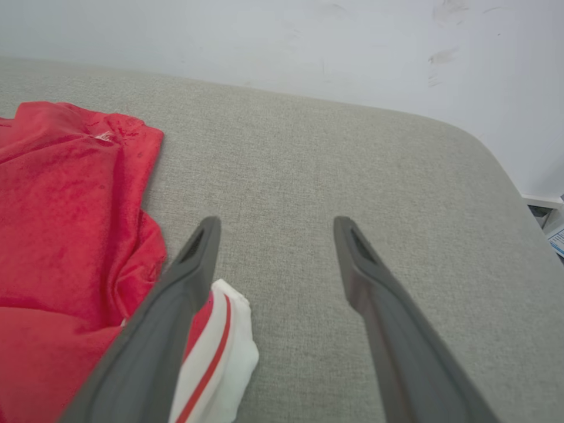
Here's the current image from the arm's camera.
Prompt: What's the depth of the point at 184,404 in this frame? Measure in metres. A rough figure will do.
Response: 0.13

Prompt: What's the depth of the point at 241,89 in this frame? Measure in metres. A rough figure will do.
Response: 0.40

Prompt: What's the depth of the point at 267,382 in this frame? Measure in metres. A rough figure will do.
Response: 0.17

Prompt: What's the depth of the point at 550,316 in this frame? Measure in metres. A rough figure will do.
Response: 0.24

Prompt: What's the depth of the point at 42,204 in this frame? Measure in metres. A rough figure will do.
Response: 0.17

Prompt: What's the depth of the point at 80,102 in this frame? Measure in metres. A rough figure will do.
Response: 0.31

